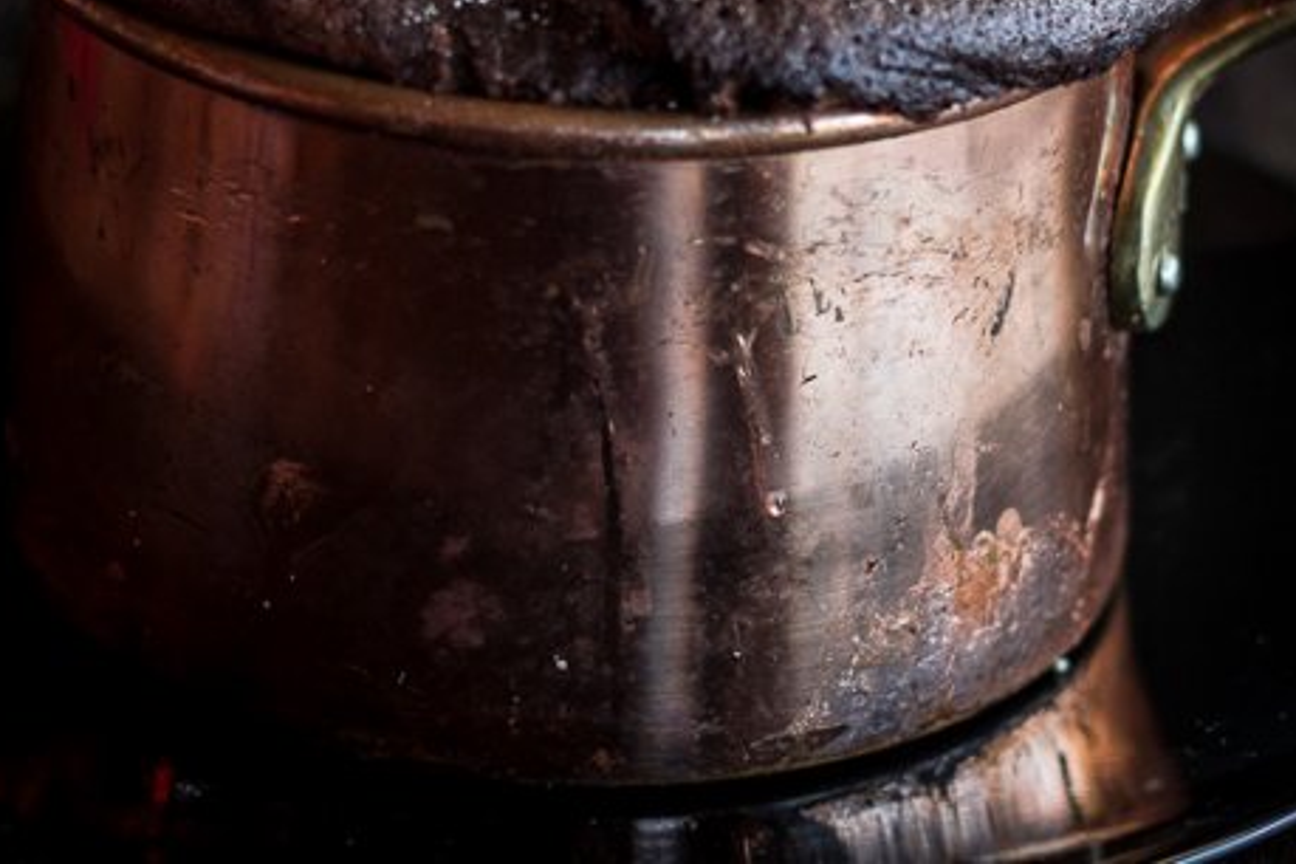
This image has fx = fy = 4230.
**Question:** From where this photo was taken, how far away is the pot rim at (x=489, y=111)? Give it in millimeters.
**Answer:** 438 mm

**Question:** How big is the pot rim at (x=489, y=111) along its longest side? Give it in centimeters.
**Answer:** 10.6 cm

